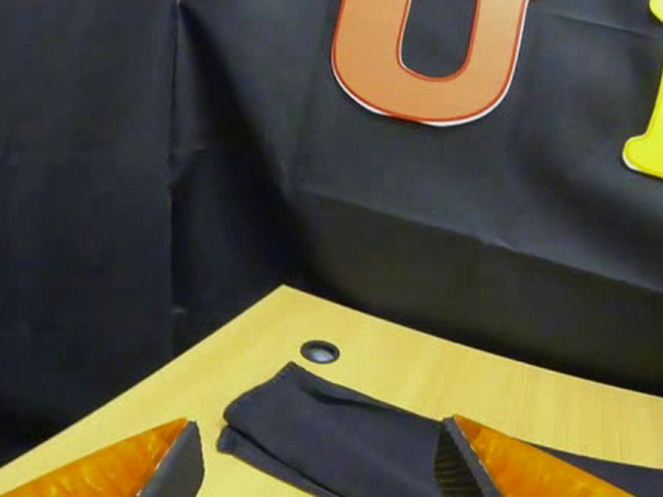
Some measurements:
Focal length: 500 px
<question>What's farther from the viewpoint: the point at column 53, row 333 or the point at column 621, row 20?</question>
<answer>the point at column 53, row 333</answer>
<question>What's farther from the viewpoint: the point at column 537, row 28 or the point at column 277, row 18?</question>
<answer>the point at column 277, row 18</answer>
<question>Depth of the point at column 540, row 184 from the viewer (inches)?</question>
<answer>about 22.7 inches</answer>
<question>does the point at column 466, row 364 exceed 58 inches in distance from the camera</question>
<answer>no</answer>
<question>What's the distance from my viewpoint to the point at column 605, row 233 (inches)?</question>
<answer>about 21.7 inches</answer>
<question>How far apart, point to point, are the point at column 466, row 364 and the point at column 621, row 20 (inches)?</question>
<answer>about 21.7 inches</answer>
